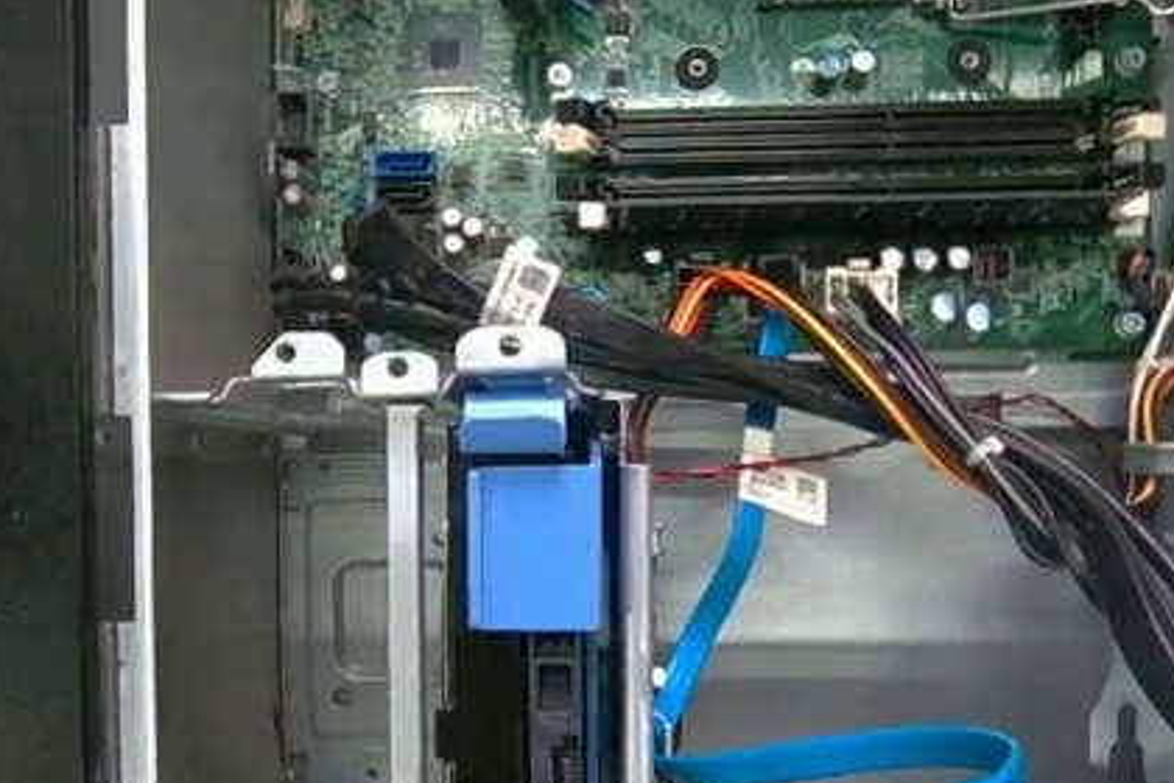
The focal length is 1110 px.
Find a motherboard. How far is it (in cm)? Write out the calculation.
Location: (661, 48)
Edge pixels: (280, 86), (1153, 86)
Size in pixels = 1153 - 280 = 873 px
True size: about 24.3 cm
Distance from the camera = focal length * true size / size in pixels = 1110 * 24.3 / 873 = 30.9 cm
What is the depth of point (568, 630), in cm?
18.0
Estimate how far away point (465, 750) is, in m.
0.18
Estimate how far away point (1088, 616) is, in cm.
32.5
